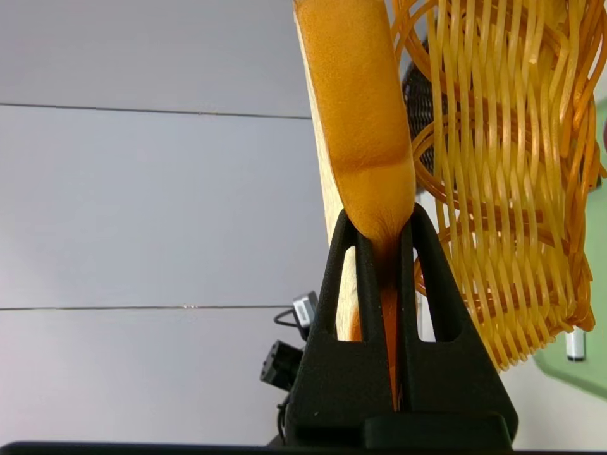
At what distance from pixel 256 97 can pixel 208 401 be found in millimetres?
653

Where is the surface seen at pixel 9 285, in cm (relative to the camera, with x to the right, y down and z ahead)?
(-57.3, 11.5, 85.7)

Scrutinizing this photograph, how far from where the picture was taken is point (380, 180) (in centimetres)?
10.8

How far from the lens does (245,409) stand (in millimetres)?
880

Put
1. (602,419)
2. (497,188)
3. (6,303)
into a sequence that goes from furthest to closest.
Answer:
1. (6,303)
2. (602,419)
3. (497,188)

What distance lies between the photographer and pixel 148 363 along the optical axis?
87.1cm

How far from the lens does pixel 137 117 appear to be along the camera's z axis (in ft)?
2.897

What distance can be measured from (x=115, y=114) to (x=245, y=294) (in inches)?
17.99

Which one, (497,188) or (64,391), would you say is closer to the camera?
(497,188)

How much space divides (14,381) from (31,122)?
51.2 centimetres

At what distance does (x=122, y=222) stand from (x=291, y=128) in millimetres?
401

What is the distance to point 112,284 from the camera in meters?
0.870

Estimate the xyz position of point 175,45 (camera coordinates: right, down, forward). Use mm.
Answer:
(-267, -383, 891)

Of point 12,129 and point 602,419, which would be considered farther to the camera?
point 12,129

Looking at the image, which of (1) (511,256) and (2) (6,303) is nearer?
(1) (511,256)

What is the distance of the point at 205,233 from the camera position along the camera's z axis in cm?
88.6

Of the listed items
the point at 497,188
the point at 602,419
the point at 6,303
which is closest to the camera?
the point at 497,188

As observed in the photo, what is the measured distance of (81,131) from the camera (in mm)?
874

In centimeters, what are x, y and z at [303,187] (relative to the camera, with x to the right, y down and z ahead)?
(0.3, -8.8, 90.2)

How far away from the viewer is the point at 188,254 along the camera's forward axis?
0.882 m

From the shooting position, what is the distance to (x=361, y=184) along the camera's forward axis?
10.9 cm

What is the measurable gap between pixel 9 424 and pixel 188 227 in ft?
1.673
